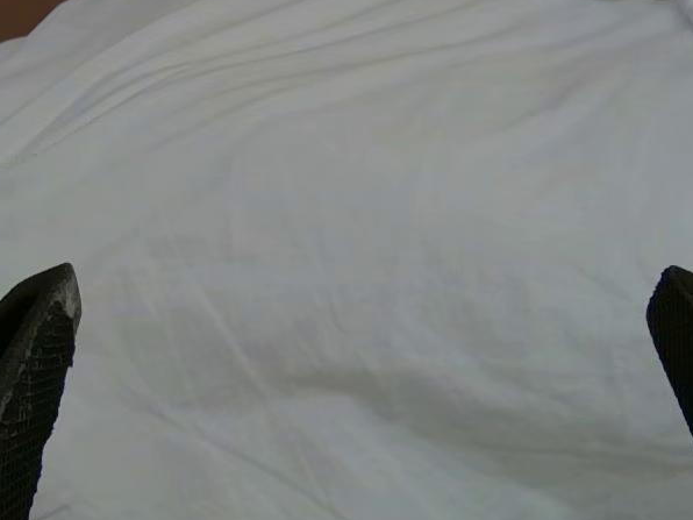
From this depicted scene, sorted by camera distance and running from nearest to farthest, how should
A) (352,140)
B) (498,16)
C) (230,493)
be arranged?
1. (230,493)
2. (352,140)
3. (498,16)

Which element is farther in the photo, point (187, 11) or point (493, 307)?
point (187, 11)

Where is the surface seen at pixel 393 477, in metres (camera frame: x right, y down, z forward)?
(0.021, 0.102, 0.348)

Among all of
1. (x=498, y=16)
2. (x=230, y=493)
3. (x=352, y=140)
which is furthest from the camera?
(x=498, y=16)

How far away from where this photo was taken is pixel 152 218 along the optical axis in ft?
1.27

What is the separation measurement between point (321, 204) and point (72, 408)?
15.7 cm

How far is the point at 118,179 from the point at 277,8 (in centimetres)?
24.3

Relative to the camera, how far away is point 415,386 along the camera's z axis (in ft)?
1.15

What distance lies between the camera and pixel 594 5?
603mm

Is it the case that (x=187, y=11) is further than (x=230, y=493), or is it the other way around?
(x=187, y=11)

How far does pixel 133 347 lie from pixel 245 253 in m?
0.07

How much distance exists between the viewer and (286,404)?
13.93 inches

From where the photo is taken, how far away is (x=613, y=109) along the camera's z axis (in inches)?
17.38

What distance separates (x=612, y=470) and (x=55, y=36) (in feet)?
1.64

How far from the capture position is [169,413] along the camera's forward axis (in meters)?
0.35

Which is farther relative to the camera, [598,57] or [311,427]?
[598,57]

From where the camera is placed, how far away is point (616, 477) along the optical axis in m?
0.35

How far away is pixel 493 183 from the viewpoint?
0.39 meters

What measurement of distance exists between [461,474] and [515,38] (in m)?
0.32

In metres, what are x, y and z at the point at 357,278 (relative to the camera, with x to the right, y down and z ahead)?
(0.005, 0.010, 0.366)

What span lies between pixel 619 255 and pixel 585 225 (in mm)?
22

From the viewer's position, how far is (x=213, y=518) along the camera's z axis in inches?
13.32

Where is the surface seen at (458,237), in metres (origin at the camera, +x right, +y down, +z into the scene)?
(0.053, -0.010, 0.374)
